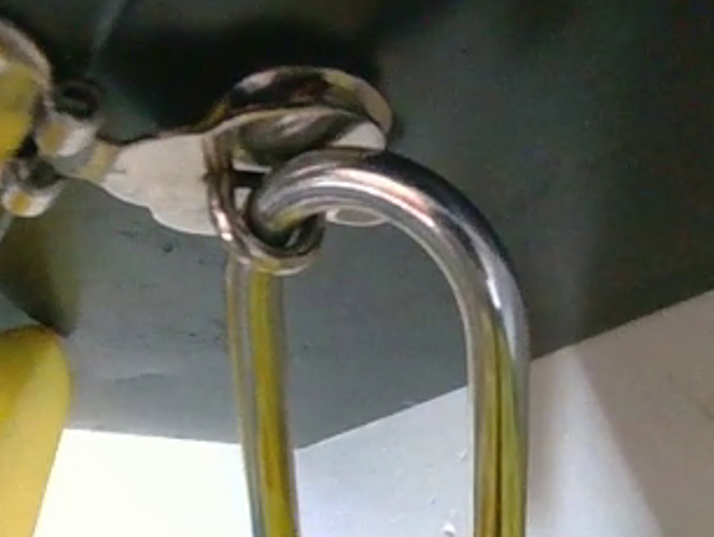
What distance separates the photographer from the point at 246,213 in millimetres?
75

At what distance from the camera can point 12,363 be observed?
10.8cm

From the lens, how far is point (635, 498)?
10.3cm

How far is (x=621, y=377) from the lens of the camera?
109mm

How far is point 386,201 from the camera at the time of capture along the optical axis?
68 mm

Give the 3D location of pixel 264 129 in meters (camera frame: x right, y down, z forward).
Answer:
(-0.007, -0.010, 0.071)

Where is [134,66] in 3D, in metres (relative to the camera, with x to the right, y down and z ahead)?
(-0.016, -0.014, 0.068)

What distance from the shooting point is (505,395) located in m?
0.07

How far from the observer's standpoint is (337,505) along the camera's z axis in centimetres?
16.7

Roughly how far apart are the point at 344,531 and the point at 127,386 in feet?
0.15

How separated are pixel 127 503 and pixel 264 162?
0.757ft

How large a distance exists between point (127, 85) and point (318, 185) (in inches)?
0.61

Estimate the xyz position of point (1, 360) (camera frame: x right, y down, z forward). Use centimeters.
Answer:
(-3.9, 1.0, 10.9)

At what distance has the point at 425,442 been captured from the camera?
0.477ft

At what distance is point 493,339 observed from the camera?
6.9 centimetres
